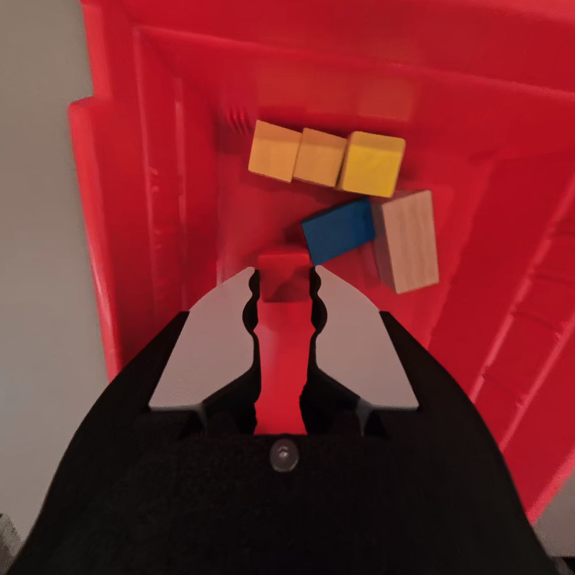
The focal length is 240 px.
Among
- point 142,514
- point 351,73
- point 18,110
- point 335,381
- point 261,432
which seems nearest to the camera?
point 142,514

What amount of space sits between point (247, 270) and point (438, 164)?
0.146 metres

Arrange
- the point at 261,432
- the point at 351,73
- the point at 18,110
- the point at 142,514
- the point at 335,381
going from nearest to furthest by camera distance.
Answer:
the point at 142,514 < the point at 335,381 < the point at 351,73 < the point at 18,110 < the point at 261,432

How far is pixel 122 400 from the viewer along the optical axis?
0.206 feet

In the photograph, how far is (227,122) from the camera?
5.80 inches

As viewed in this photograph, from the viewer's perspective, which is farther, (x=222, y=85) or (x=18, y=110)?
(x=18, y=110)

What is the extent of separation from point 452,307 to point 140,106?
0.728 ft

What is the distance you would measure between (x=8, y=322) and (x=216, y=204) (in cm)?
20.1

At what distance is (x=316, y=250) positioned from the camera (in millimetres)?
159

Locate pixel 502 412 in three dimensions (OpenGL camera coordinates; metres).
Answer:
(0.132, -0.077, -0.148)

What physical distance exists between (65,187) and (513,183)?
0.950ft

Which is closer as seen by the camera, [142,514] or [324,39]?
[142,514]

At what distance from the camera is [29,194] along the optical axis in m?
0.165

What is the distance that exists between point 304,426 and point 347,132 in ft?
0.822

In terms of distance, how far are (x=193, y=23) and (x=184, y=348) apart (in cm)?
9.9

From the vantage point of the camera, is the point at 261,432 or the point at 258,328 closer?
the point at 258,328

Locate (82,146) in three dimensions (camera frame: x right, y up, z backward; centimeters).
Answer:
(-5.7, 3.9, -6.7)

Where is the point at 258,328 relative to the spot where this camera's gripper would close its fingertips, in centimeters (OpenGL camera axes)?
(-2.3, -4.4, -5.9)

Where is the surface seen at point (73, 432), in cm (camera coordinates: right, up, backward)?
(-21.2, -14.4, -23.9)

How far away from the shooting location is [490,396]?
15.6cm

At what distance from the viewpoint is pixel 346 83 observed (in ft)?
0.309

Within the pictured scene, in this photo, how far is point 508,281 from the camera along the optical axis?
14.8cm

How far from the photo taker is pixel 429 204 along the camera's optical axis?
0.467 feet

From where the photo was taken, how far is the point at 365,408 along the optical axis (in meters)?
0.062

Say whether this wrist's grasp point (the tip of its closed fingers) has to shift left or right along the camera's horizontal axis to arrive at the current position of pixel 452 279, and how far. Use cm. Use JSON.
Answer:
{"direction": "right", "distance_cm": 13.0}

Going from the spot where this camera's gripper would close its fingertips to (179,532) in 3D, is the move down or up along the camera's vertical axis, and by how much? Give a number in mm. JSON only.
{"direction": "down", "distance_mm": 50}

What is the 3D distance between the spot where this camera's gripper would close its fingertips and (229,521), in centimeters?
11.4
